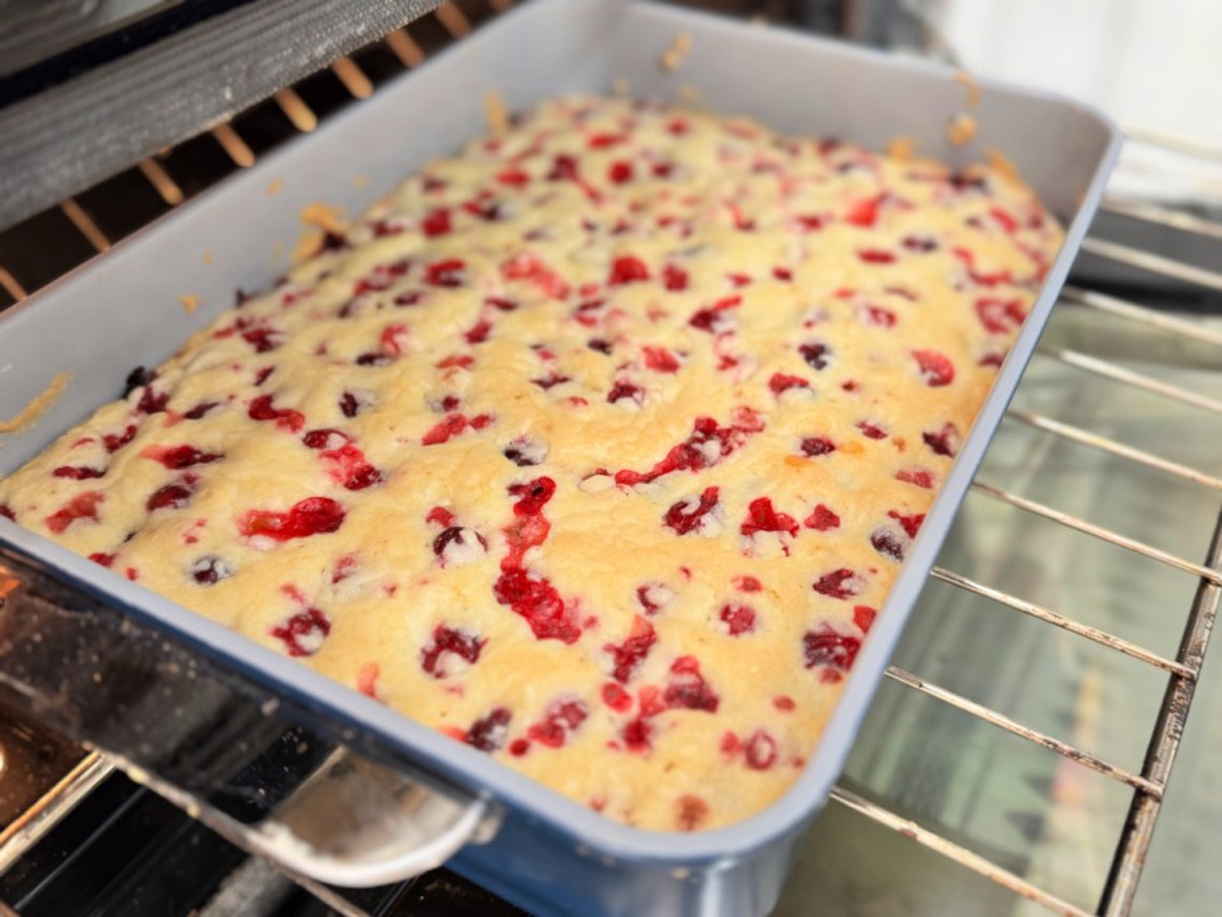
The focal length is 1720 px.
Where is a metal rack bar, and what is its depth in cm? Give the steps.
Pixel: (1021, 729)
Edge pixels: (887, 668), (1161, 794)
Span in pixels = √((1161 - 887)² + (794 - 668)²) = 302 px
Actual span ≈ 8.5 cm
Depth = focal length · actual span / span in pixels = 1720 · 8.5 / 302 = 48.4 cm
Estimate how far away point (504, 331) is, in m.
0.60
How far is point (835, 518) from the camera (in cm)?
52.2
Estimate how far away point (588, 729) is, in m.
0.47
